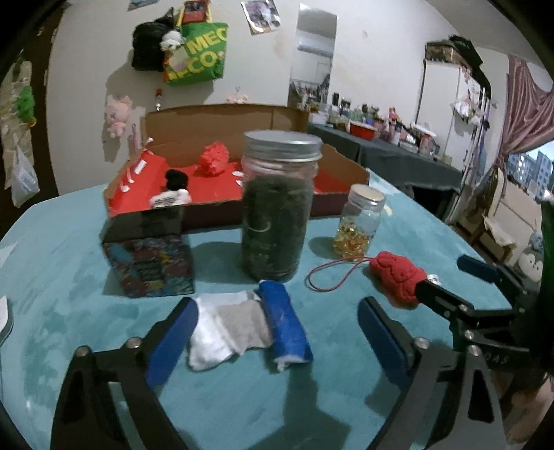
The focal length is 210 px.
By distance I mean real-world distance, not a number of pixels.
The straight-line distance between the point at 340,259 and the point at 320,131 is 103 cm.
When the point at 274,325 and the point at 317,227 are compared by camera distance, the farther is the point at 317,227.
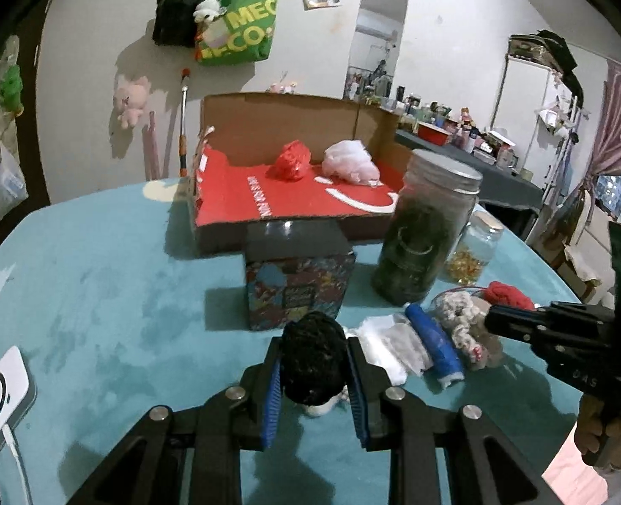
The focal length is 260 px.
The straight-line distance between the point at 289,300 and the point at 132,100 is 125 cm.
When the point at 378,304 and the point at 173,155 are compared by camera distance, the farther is the point at 173,155.
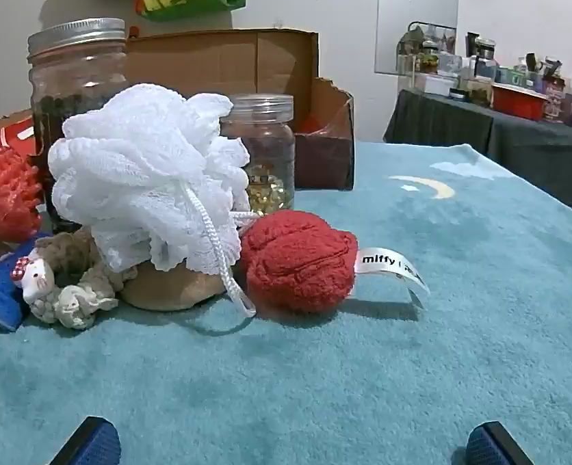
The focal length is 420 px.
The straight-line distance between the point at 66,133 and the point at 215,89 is 40 cm.
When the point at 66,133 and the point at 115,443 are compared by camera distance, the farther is the point at 66,133.
